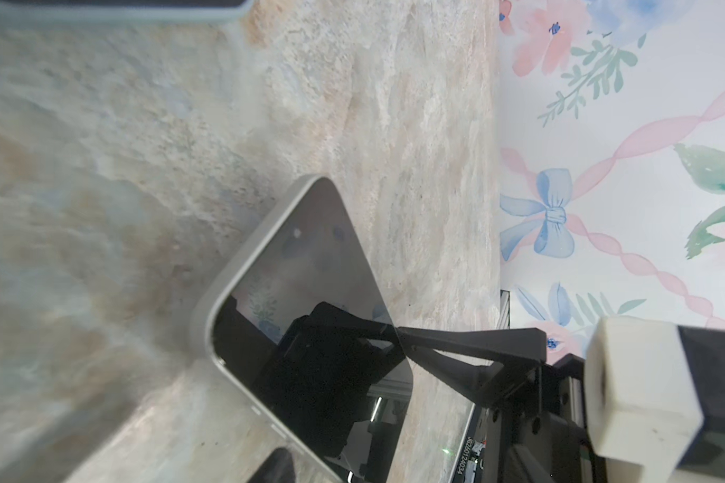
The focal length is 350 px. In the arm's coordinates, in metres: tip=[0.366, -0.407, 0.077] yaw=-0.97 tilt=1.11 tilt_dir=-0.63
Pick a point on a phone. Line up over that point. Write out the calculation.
Phone: at (329, 387)
Going straight down, the gripper lands at: (285, 425)
Error right in the image ≈ 0.025 m
Error up in the image ≈ 0.000 m
Image right, in the arm's axes = (cos(yaw), sin(yaw)) = (cos(-0.97), sin(-0.97)) = (0.565, -0.825)
Image up, in the arm's axes = (-sin(yaw), cos(yaw)) = (0.825, 0.565)
Move = error right * image right + error up * image up = 0.025 * (0.565, -0.825) + 0.000 * (0.825, 0.565) = (0.014, -0.021) m
Goal = tip + move = (0.366, -0.407) + (0.014, -0.021) = (0.380, -0.428) m
Length of the move = sqrt(0.014^2 + (-0.021)^2) = 0.025 m
Lined up before the move (within 0.02 m)? 0.025 >= 0.02, so no
